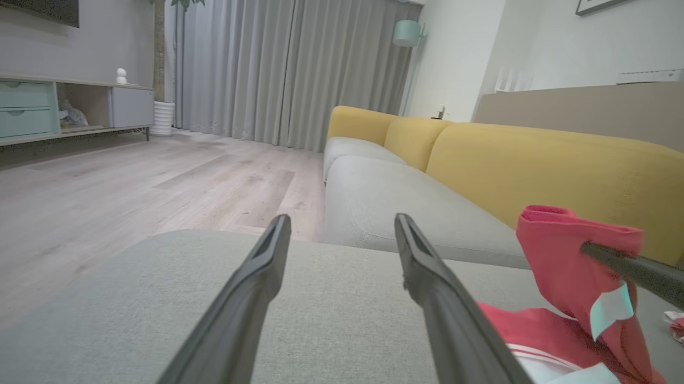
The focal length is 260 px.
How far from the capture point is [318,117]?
3.531 meters

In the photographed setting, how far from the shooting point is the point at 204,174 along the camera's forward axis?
1857 mm

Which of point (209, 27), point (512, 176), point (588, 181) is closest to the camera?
point (588, 181)

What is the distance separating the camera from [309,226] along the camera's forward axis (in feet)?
4.484

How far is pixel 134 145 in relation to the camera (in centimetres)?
220.7

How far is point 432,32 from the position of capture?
108.17 inches

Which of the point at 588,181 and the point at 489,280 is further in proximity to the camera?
the point at 588,181

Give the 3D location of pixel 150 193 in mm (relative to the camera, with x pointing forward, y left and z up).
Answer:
(1377, 1012, 52)

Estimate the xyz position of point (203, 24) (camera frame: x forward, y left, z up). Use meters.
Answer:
(3.054, 1.635, 2.151)

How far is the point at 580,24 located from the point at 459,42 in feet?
3.031

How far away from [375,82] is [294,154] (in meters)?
1.466

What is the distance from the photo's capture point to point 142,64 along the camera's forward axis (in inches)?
101.28

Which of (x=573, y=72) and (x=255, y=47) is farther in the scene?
(x=255, y=47)

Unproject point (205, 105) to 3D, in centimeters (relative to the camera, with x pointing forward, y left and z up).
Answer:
(335.2, 174.6, 127.0)

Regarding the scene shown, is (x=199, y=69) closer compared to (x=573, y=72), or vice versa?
(x=573, y=72)

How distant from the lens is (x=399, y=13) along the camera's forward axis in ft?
10.518

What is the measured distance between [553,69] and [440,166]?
2.939ft

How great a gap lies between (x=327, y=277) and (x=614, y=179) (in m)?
0.741

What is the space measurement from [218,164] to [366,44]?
244.9 centimetres

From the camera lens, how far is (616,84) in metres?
0.879

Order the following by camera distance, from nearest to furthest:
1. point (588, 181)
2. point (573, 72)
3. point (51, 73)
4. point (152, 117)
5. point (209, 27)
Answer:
point (588, 181) < point (573, 72) < point (51, 73) < point (152, 117) < point (209, 27)

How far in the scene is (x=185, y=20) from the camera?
3.017 m

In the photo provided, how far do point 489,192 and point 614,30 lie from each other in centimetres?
105.2
